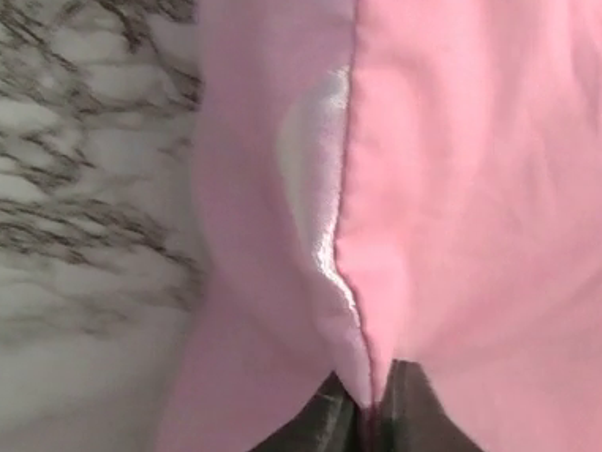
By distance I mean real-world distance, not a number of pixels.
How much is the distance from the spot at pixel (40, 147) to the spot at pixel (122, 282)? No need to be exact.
Going straight from the spot at pixel (40, 147) to the spot at pixel (122, 282) covers 5 cm.
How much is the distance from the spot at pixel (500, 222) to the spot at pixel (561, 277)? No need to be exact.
Going straight from the spot at pixel (500, 222) to the spot at pixel (561, 277) covers 3 cm.
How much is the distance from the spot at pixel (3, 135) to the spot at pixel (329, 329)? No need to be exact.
Going straight from the spot at pixel (3, 135) to the spot at pixel (329, 329) covers 14 cm.
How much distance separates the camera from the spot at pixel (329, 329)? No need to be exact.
Seen from the camera, the spot at pixel (329, 329) lies at a depth of 13 cm.
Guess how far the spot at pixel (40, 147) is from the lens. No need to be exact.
Along the camera's viewing axis, the spot at pixel (40, 147) is 23 cm out.
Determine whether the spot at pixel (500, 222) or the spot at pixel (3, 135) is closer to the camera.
Weighing the spot at pixel (500, 222) against the spot at pixel (3, 135) for camera distance, the nearer is the spot at pixel (500, 222).
